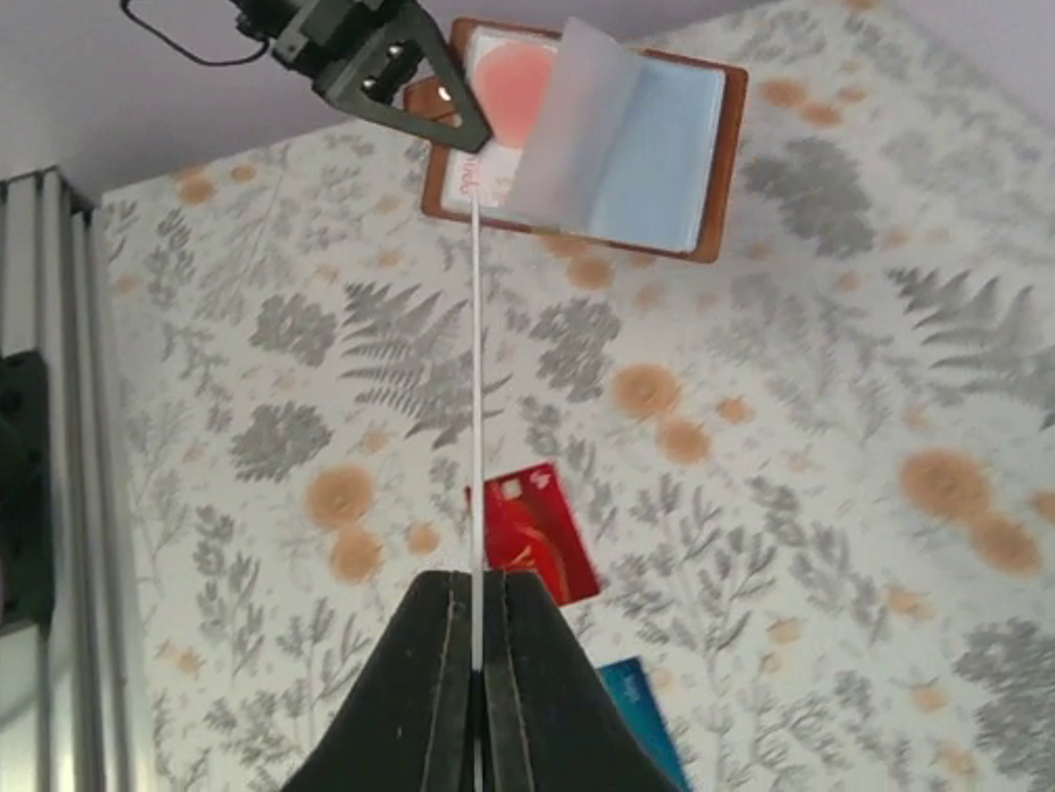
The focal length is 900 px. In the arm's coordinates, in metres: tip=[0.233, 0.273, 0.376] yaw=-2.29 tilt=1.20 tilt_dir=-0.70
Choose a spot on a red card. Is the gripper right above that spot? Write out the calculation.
Red card: at (531, 531)
Spot straight below the gripper: below the picture
Gap right in the picture: about -0.002 m
Gap up in the picture: about 0.207 m
Picture right, in the arm's axes = (cos(yaw), sin(yaw)) = (cos(-2.29), sin(-2.29)) = (-0.659, -0.752)
Picture up, in the arm's axes = (-sin(yaw), cos(yaw)) = (0.752, -0.659)
Move = gap right * picture right + gap up * picture up = -0.002 * (-0.659, -0.752) + 0.207 * (0.752, -0.659) = (0.157, -0.135) m
Goal = tip + move = (0.233, 0.273) + (0.157, -0.135) = (0.390, 0.138) m
Distance to move = sqrt(0.157^2 + (-0.135)^2) = 0.207 m
Lined up (within 0.02 m)? 0.207 >= 0.02, so no
